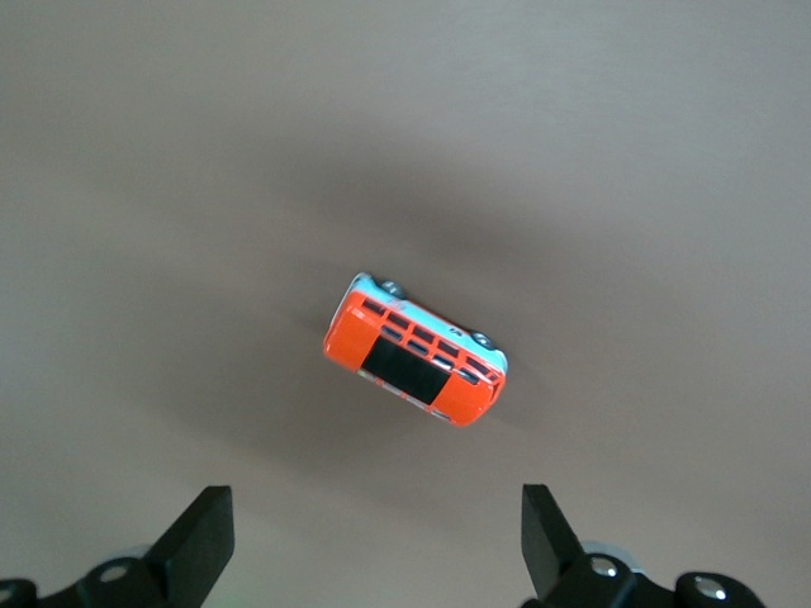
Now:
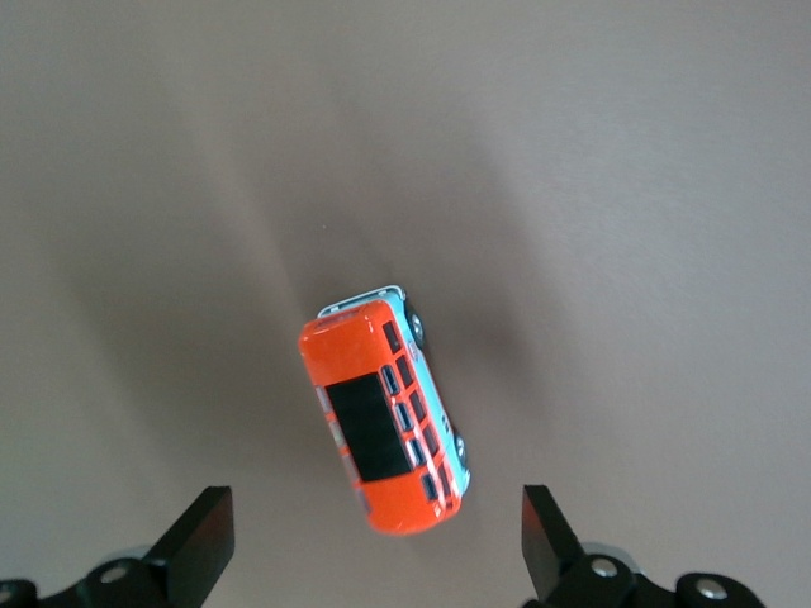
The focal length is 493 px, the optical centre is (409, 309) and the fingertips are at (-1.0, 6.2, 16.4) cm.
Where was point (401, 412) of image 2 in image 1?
[413, 345]
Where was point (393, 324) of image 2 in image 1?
[369, 299]
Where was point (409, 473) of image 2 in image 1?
[448, 376]
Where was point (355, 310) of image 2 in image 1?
[341, 310]
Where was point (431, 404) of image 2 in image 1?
[434, 327]
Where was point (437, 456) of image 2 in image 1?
[460, 355]
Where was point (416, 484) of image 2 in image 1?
[459, 380]
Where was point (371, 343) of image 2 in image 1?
[365, 321]
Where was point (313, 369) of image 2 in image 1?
[346, 363]
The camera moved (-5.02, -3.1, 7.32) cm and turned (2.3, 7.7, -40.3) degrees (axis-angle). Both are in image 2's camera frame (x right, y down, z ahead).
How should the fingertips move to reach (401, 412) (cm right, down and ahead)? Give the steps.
Same point in image 1: (413, 345)
Lens distortion: small
Without the rotation = (413, 345) rotated by (-2.3, -7.7, 40.3) degrees = (320, 335)
Disparity in x = 320 - 401 = -81 px
Pixels from centre = 320 - 409 = -89 px
Depth = (focal length · move right - pixels from centre · move ahead) / disparity = (493 · (-5.02) - (-89) · 7.32) / (-81) = (-2474.86 - (-651.48)) / (-81) = -1823.38 / (-81) = 22.5 cm
Right of the camera = (x - centre x) · depth / focal length = (401 - 409) · 22.5 / 493 = -0.4 cm
Down from the camera = (y - centre y) · depth / focal length = (412 - 309) · 22.5 / 493 = 4.7 cm
From the fingertips = (right, down, depth) - fingertips = (-0.4, 4.7, 22.5) - (-1.0, 6.2, 16.4) = (0.6, -1.5, 6.1) cm
Between the fingers? no
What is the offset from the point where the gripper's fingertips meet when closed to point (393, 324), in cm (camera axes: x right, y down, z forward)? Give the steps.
Same point in image 1: (369, 299)
Lens distortion: small
Without the rotation = (369, 299) rotated by (-2.3, -7.7, 40.3) degrees = (316, 271)
Disparity in x = 316 - 393 = -77 px
Pixels from centre = 316 - 409 = -93 px
Depth = (focal length · move right - pixels from centre · move ahead) / disparity = (493 · (-5.02) - (-93) · 7.32) / (-77) = (-2474.86 - (-680.76)) / (-77) = -1794.1 / (-77) = 23.3 cm
Right of the camera = (x - centre x) · depth / focal length = (393 - 409) · 23.3 / 493 = -0.8 cm
Down from the camera = (y - centre y) · depth / focal length = (324 - 309) · 23.3 / 493 = 0.7 cm
From the fingertips = (right, down, depth) - fingertips = (-0.8, 0.7, 23.3) - (-1.0, 6.2, 16.4) = (0.2, -5.5, 6.9) cm
Between the fingers? no
